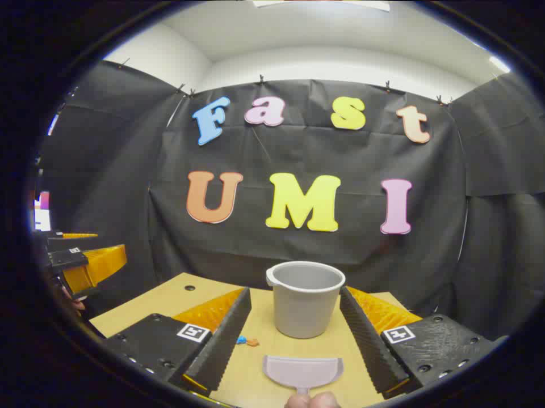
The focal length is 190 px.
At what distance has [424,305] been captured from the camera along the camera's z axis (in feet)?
2.154

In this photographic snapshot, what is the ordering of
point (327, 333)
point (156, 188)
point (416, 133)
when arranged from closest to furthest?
point (327, 333)
point (416, 133)
point (156, 188)

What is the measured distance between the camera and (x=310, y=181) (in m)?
0.825

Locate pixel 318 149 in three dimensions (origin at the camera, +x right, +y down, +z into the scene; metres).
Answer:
(0.205, -0.293, 0.819)

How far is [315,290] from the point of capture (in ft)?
1.262

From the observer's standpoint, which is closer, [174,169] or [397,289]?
[397,289]

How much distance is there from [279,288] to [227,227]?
53.1cm

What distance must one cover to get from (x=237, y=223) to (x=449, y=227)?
1.107m

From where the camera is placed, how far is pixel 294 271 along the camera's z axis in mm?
539

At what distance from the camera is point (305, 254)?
807 mm

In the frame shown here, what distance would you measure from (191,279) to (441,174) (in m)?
1.470

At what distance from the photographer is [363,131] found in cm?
76.6

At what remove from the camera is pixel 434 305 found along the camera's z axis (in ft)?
2.091

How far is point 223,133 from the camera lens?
95.0 cm

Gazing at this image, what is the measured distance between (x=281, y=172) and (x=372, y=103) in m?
0.655

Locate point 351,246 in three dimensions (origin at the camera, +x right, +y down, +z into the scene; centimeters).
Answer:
(35.1, 20.9, 75.9)

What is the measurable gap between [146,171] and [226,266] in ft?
2.580

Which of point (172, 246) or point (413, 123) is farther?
point (172, 246)

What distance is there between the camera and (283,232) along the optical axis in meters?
0.841

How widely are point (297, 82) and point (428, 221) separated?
3.566 ft

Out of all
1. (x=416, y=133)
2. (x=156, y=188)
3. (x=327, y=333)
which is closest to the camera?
(x=327, y=333)

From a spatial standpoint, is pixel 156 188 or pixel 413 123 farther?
pixel 156 188

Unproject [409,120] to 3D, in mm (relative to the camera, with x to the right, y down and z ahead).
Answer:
(680, -526, 690)
